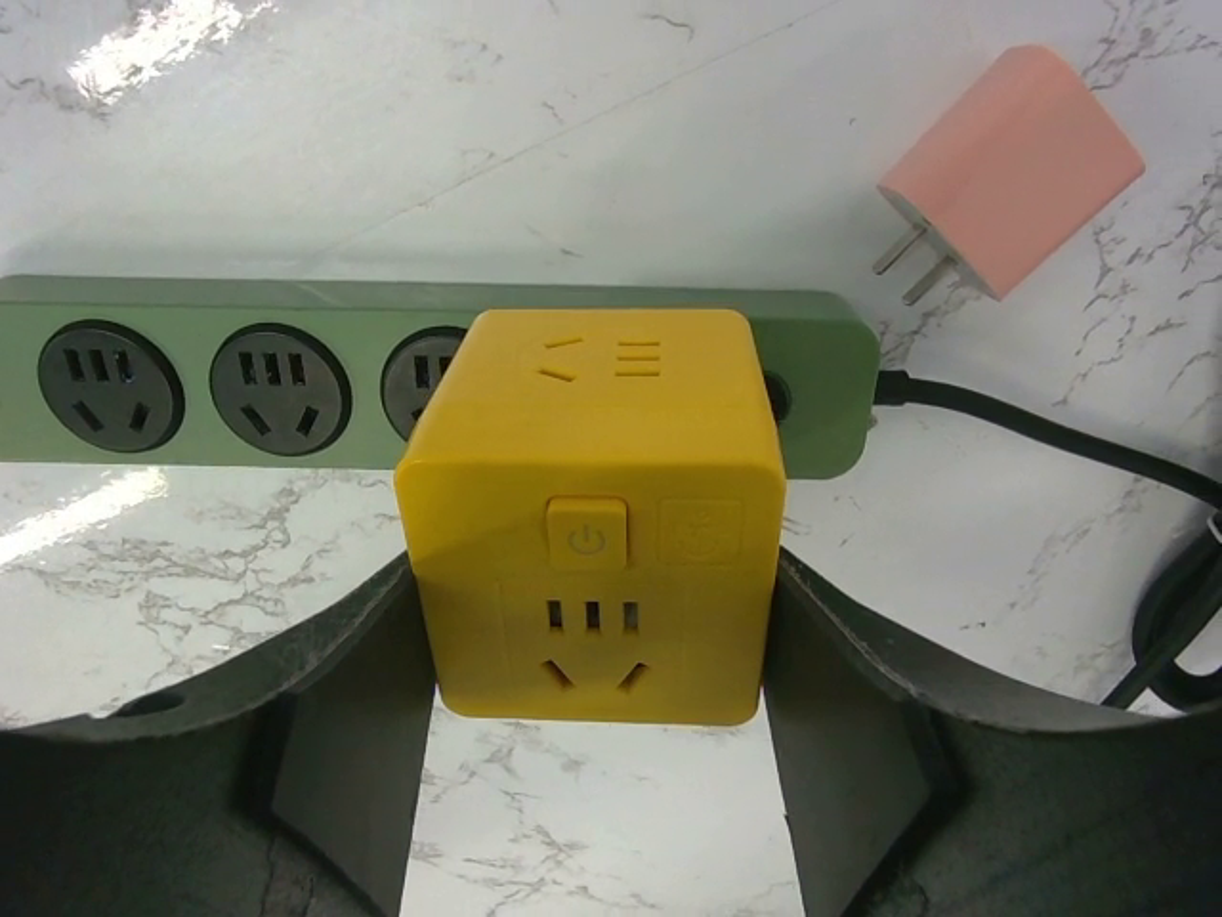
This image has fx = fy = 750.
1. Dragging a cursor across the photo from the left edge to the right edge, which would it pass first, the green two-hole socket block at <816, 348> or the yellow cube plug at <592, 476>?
the yellow cube plug
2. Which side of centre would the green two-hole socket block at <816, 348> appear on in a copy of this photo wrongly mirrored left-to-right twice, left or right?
right
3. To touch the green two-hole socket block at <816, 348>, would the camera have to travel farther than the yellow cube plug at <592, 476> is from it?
yes
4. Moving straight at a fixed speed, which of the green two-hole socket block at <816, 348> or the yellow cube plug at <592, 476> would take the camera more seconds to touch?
the green two-hole socket block
